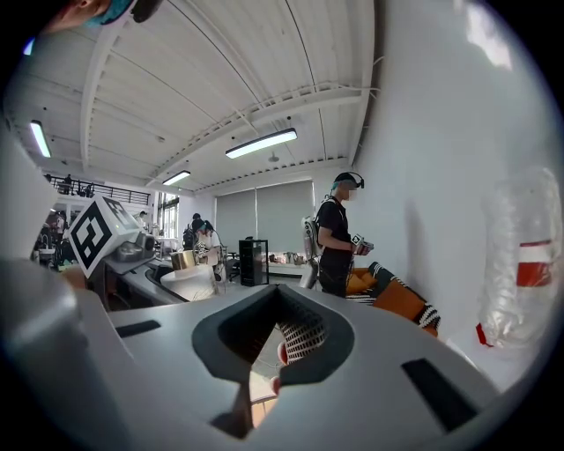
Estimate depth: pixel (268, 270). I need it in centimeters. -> 288.6 cm.
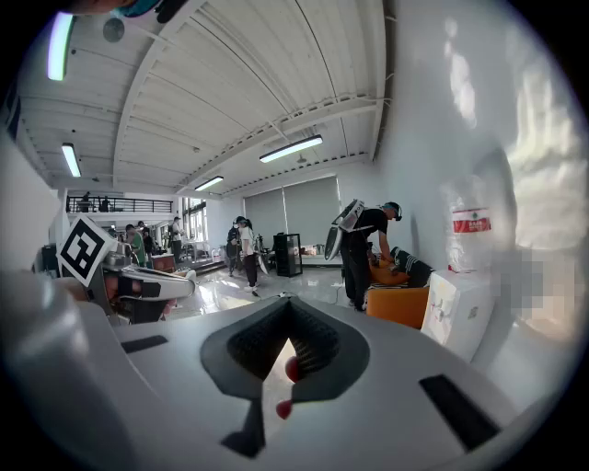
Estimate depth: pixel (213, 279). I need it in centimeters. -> 342.3 cm.
